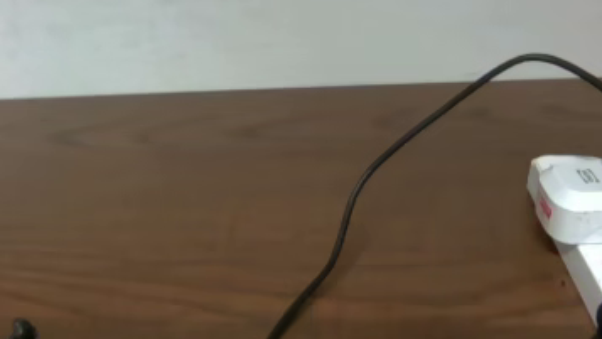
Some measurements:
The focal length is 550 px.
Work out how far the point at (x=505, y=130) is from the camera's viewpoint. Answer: 19.8 inches
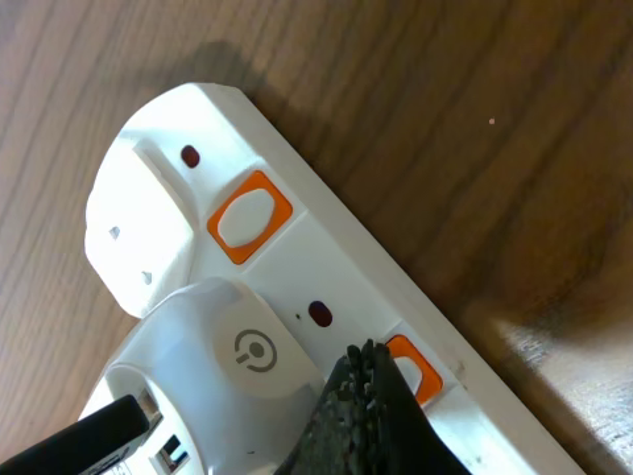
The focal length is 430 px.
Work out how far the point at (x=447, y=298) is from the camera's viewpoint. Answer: 4.4 inches
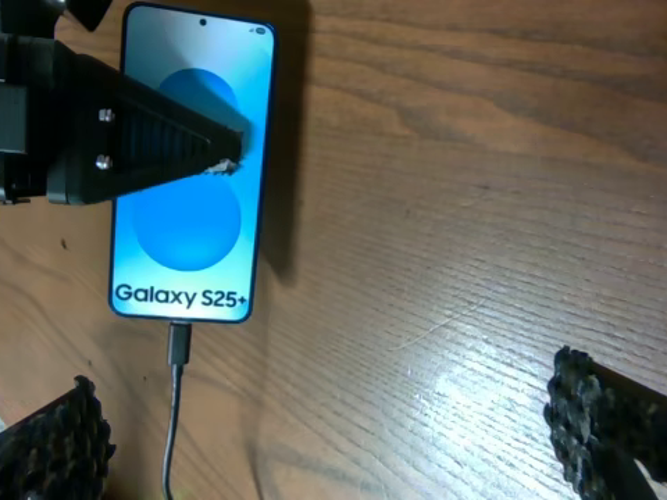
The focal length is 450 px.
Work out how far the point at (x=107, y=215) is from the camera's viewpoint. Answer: 15.1 inches
